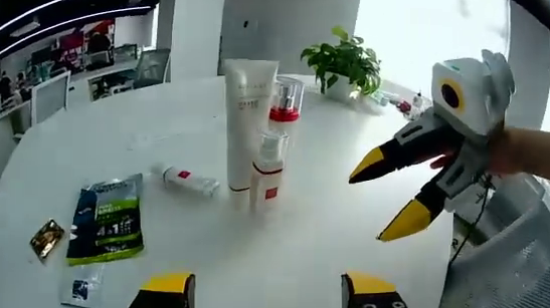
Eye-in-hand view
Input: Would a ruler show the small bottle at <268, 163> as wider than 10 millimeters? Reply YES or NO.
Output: YES
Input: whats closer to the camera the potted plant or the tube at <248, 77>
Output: tube
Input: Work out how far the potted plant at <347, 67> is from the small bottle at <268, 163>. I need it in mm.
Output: 824
